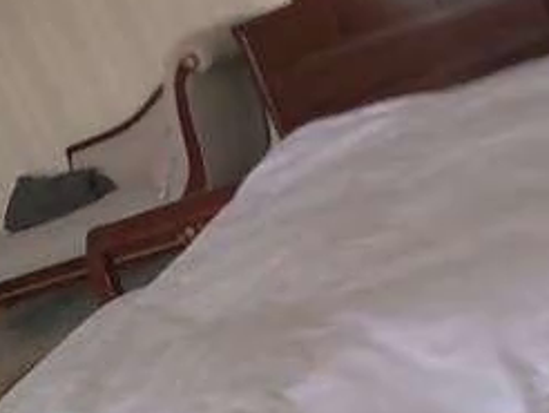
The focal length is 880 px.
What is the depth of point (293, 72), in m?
3.279
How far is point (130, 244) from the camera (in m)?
1.985
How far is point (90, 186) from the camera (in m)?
3.851
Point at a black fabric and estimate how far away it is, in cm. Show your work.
Location: (39, 199)
Endpoints: (7, 207), (103, 175)
Size in pixels = √((103 − 7)² + (207 − 175)²) = 101 px
True size ≈ 44.4 cm
Distance = focal length × true size / size in pixels = 880 × 44.4 / 101 = 386.9 cm
